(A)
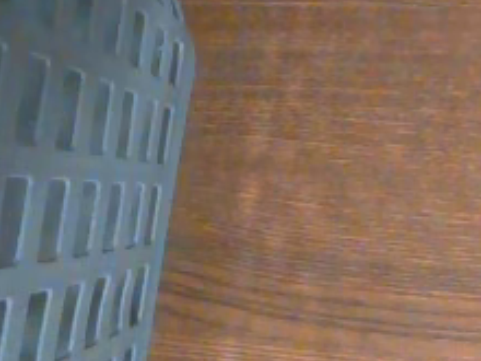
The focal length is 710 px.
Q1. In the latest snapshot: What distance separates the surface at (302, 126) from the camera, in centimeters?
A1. Maybe 36.7 cm.

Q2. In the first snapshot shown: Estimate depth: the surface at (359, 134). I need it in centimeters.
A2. Roughly 35.6 cm.

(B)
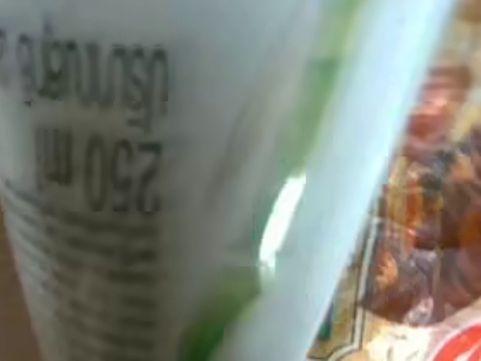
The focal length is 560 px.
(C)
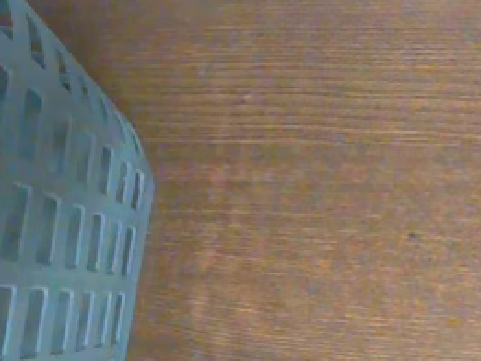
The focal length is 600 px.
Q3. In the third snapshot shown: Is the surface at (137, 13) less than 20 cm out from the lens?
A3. No.

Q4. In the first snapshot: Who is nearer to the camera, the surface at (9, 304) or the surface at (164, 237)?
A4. Pretty sure it's the surface at (9, 304).

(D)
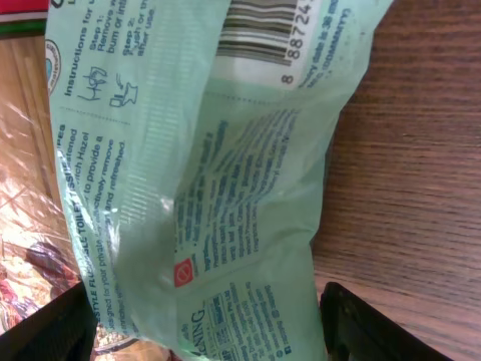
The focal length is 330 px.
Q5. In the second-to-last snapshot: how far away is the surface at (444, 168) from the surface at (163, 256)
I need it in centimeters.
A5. I get 18.0 cm.

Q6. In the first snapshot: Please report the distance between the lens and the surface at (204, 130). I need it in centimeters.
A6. Maybe 38.5 cm.

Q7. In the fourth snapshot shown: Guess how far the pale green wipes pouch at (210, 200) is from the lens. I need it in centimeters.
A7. Approximately 7.0 cm.

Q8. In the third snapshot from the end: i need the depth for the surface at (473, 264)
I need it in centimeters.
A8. The surface at (473, 264) sits about 10.7 cm away.

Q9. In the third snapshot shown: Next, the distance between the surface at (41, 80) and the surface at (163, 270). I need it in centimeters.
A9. Looks like 17.2 cm.

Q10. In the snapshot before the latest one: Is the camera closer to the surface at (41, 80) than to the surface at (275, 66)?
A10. Yes.

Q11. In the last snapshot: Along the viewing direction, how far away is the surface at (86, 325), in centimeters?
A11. Its depth is about 8.3 cm.

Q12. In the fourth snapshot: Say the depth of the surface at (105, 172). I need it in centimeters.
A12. It's about 6.5 cm away.

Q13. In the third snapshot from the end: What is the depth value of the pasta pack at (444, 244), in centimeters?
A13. The pasta pack at (444, 244) sits about 10.3 cm away.

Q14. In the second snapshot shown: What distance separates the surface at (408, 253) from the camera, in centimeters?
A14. It's 10.1 cm away.

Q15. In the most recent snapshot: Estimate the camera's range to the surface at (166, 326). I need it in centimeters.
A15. I'd estimate 7.2 cm.

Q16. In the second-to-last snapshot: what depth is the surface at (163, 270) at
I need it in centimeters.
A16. It's about 37.7 cm away.

